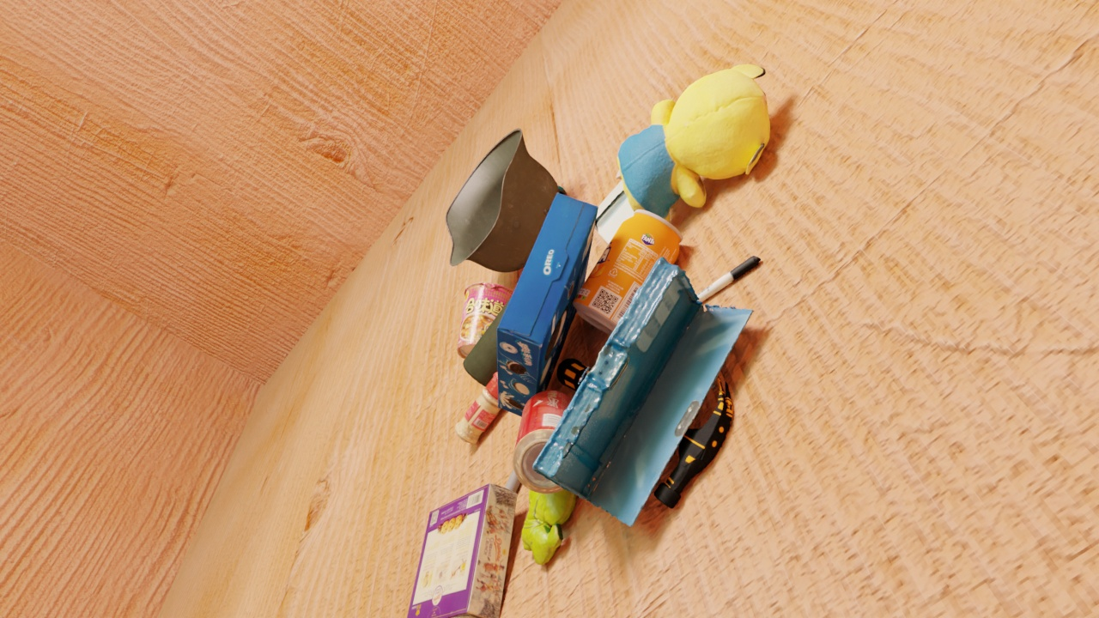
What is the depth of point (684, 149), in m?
0.915
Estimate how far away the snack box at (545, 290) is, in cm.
96.8
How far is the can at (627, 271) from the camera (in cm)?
94.1
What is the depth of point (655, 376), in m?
0.678
